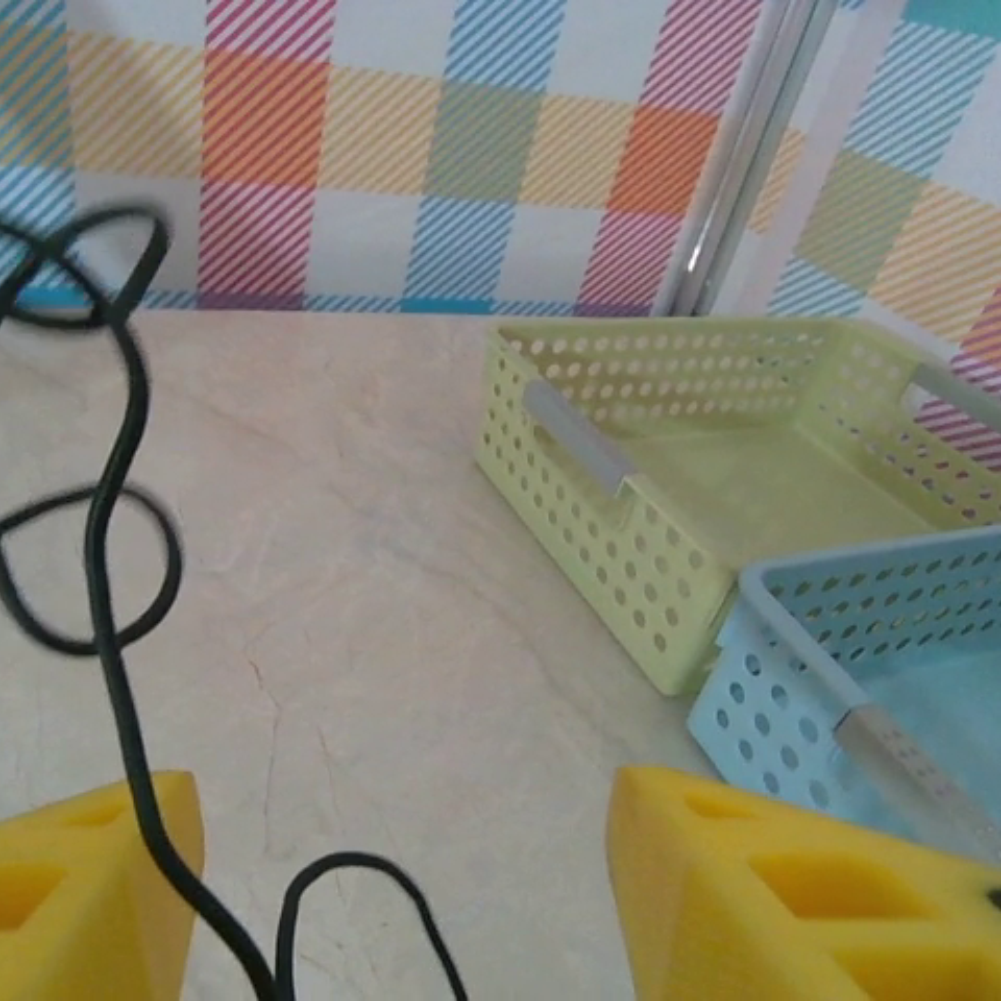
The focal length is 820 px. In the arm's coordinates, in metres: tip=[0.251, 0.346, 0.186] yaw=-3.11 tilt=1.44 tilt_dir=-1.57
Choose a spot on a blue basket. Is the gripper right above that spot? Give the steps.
Blue basket: at (931, 637)
Spot straight below the gripper: below the image
Error right in the image ~ 0.276 m
Error up in the image ~ 0.219 m
Image right, in the arm's axes = (cos(yaw), sin(yaw)) = (cos(-3.11), sin(-3.11)) = (-1.000, -0.032)
Image up, in the arm's axes = (-sin(yaw), cos(yaw)) = (0.032, -1.000)
Move = error right * image right + error up * image up = 0.276 * (-1.000, -0.032) + 0.219 * (0.032, -1.000) = (-0.269, -0.228) m
Goal = tip + move = (0.251, 0.346) + (-0.269, -0.228) = (-0.018, 0.118) m
Distance to move = sqrt((-0.269)**2 + (-0.228)**2) = 0.353 m
Lined up (within 0.02 m)? 0.353 >= 0.02, so no
